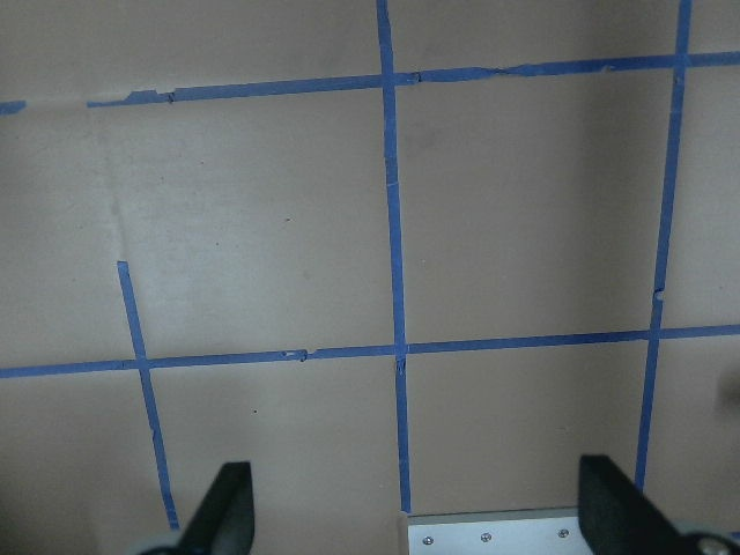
Prompt: what is the distance from camera to the spot at pixel (535, 370) minus the distance to the spot at pixel (577, 80)
Response: 7.8 centimeters

Prompt: depth check: the spot at pixel (221, 19) vs the spot at pixel (622, 449), which is farther
Response: The spot at pixel (622, 449)

Prompt: Is the spot at pixel (399, 125) less than 33 centimeters away from where the picture was taken?
Response: No

